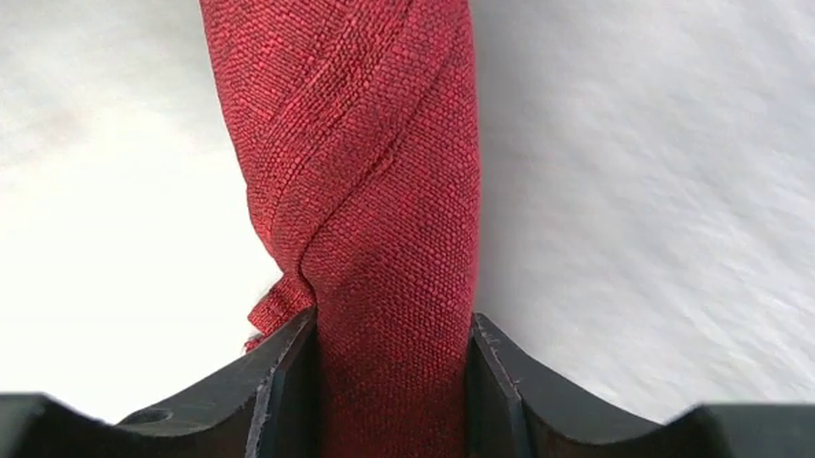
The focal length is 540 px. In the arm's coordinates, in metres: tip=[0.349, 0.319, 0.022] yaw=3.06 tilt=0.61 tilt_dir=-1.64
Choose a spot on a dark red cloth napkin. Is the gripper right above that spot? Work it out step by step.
Dark red cloth napkin: pixel (339, 32)
Spot straight below the gripper: (394, 326)
Gap right in the image ≈ -0.010 m
Gap up in the image ≈ 0.070 m
Image right, in the arm's axes = (cos(yaw), sin(yaw)) = (cos(3.06), sin(3.06)) = (-0.997, 0.082)
Image up, in the arm's axes = (-sin(yaw), cos(yaw)) = (-0.082, -0.997)
Move = gap right * image right + gap up * image up = -0.010 * (-0.997, 0.082) + 0.070 * (-0.082, -0.997) = (0.004, -0.071) m
Goal = tip + move = (0.349, 0.319) + (0.004, -0.071) = (0.353, 0.248) m
Length of the move = sqrt(0.004^2 + (-0.071)^2) = 0.071 m
Lined up (within 0.02 m)? 0.071 >= 0.02, so no
